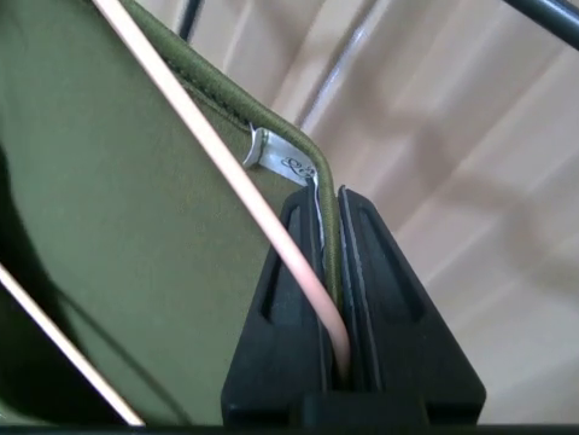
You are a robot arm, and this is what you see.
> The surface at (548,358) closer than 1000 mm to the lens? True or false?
true
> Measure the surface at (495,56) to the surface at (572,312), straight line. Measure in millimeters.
About 403 mm apart.
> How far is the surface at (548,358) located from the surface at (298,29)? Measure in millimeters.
Somewhere around 680 mm.
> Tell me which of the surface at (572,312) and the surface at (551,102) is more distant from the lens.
I'd go with the surface at (572,312).
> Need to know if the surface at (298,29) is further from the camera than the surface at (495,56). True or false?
true
